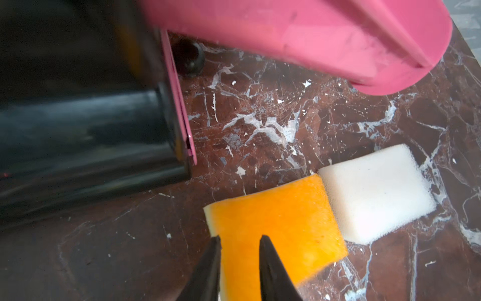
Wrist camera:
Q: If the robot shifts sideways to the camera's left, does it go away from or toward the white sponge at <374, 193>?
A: away from
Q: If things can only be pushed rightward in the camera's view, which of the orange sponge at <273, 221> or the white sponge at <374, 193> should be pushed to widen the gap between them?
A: the white sponge
